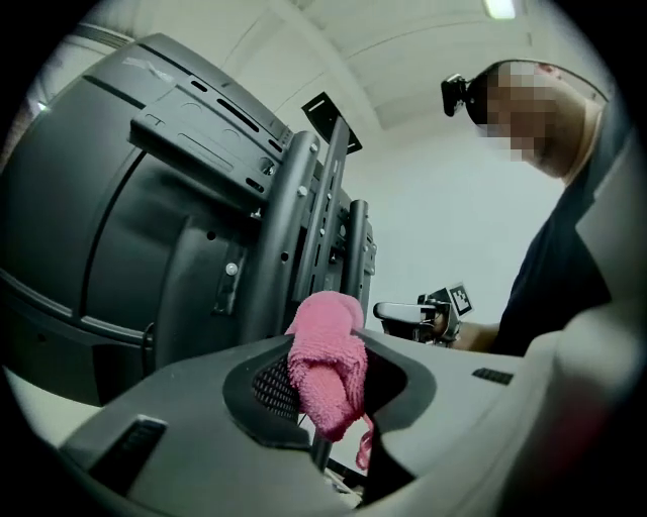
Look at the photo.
**Question:** I want the depth gap: how far behind point (395, 311) is point (397, 211)?
**Answer:** 0.520 metres

**Question:** how far point (395, 311) from point (422, 197)
**Answer:** 0.717 metres

**Question:** Work out how far point (424, 170) is from the camera's viewpoint.
**Answer:** 0.690 metres

**Question:** Give an estimate of the distance between point (383, 221) and point (436, 167).
**Answer:** 0.441 metres

**Question:** depth from camera for point (430, 205)
**Answer:** 0.644 metres

